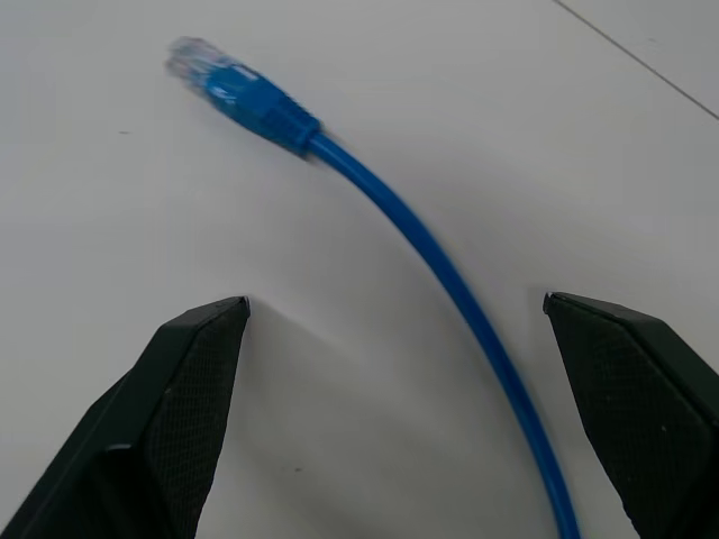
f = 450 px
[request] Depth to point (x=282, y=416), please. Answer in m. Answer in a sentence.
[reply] Point (x=282, y=416) appears at a camera distance of 0.100 m.
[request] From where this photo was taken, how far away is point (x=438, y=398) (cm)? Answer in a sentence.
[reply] Along the camera's viewing axis, point (x=438, y=398) is 10.6 cm out.
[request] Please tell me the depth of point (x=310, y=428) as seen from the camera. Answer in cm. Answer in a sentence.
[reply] The camera sees point (x=310, y=428) at a depth of 10.1 cm.
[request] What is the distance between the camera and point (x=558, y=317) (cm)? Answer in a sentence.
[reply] From where the picture was taken, point (x=558, y=317) is about 9.4 cm away.
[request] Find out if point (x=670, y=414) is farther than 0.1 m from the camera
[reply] no
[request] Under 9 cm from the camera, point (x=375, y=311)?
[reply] no
